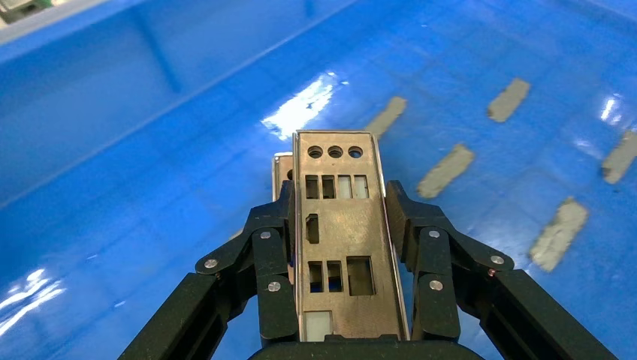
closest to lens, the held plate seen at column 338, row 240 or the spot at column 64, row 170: held plate seen at column 338, row 240
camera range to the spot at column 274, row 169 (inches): 7
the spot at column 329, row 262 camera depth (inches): 6
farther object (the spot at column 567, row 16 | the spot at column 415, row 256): spot at column 567, row 16
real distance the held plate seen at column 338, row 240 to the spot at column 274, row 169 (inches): 2
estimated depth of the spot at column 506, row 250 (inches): 6
